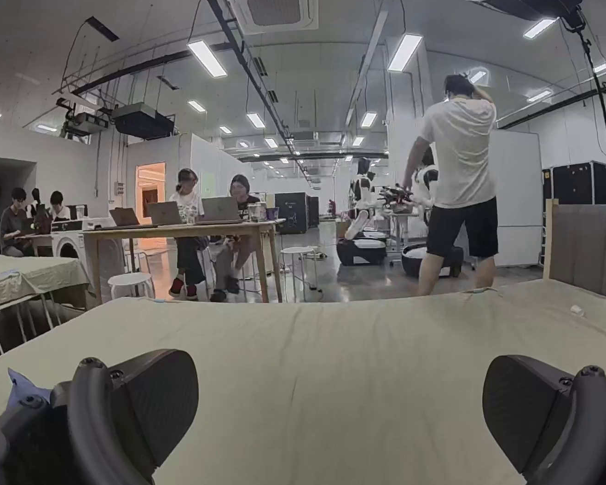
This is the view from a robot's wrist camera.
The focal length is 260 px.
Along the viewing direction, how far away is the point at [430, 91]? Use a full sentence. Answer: Measured from the camera, the point at [430, 91] is 4.97 m away.
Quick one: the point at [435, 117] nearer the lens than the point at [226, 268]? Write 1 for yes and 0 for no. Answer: 1
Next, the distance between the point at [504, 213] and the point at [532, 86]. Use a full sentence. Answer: As the crow flies, the point at [504, 213] to the point at [532, 86] is 6.37 m.
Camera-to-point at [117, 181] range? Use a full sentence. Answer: The z-distance from the camera to the point at [117, 181] is 5.99 m.
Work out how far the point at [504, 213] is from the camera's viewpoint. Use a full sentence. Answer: The depth of the point at [504, 213] is 2.47 m.
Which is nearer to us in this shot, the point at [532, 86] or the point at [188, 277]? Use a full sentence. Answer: Of the point at [532, 86] and the point at [188, 277], the camera is closer to the point at [188, 277].
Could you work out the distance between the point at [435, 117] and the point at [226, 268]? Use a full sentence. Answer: A straight line from the point at [435, 117] to the point at [226, 268] would be 2.21 m long.
